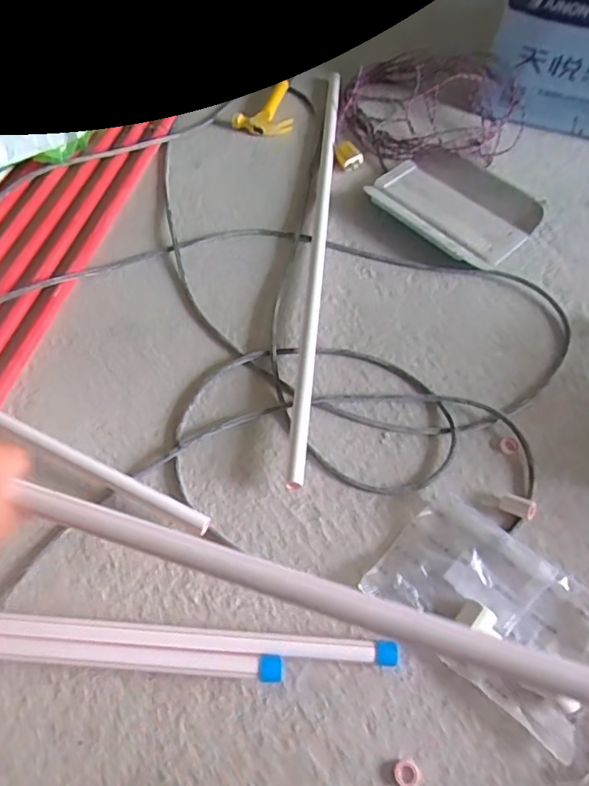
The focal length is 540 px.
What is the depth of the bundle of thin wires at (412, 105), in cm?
94.6
